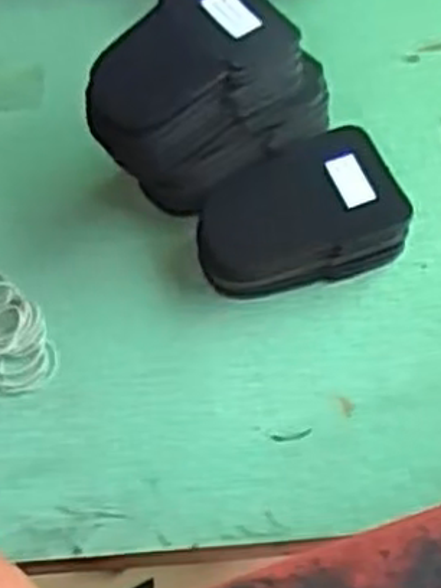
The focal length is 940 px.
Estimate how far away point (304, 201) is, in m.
0.640
